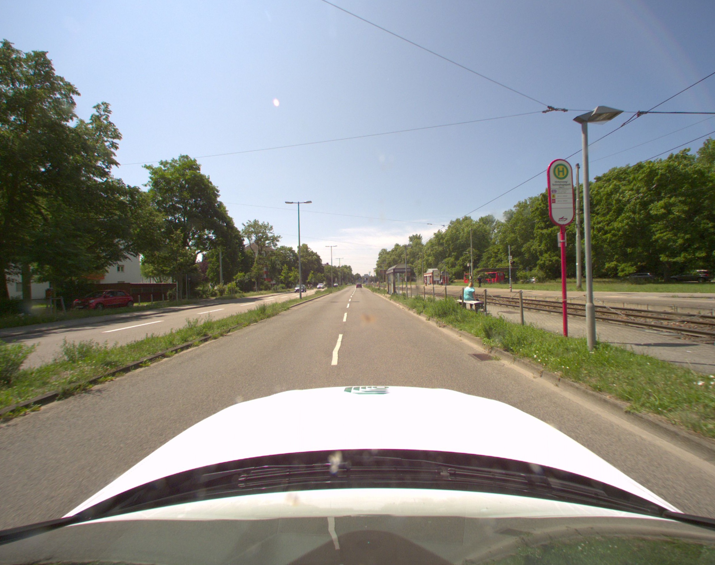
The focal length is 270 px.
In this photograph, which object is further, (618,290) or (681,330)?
(618,290)

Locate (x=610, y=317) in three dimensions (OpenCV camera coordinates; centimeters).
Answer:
(934, 127, 996)

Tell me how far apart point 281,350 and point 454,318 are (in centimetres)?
552

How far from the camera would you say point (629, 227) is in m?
28.7

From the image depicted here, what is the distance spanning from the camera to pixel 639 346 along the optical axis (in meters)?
4.91

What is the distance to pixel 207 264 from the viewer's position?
200 ft

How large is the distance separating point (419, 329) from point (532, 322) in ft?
10.4

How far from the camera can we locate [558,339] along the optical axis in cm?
505

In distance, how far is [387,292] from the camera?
101ft

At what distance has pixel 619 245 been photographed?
103 feet

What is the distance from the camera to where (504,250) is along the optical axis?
3046 inches

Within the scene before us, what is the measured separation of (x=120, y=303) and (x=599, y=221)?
4980 centimetres

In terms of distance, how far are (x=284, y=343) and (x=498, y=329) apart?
5.06 m

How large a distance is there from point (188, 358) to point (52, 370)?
1.89 metres

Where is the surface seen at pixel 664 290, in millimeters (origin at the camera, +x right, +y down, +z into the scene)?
(20658, 545, 18048)

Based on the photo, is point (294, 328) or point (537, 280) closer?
point (294, 328)

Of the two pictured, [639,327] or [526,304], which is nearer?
[639,327]

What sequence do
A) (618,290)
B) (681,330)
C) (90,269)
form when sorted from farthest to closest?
(618,290) > (90,269) > (681,330)

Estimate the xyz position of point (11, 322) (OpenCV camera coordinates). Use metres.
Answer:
(-15.42, 1.75, 12.58)

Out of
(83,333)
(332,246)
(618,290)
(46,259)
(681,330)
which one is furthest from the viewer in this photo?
(332,246)

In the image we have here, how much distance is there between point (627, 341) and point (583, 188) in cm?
314

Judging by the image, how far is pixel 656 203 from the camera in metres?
28.3

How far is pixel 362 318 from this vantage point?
463 inches
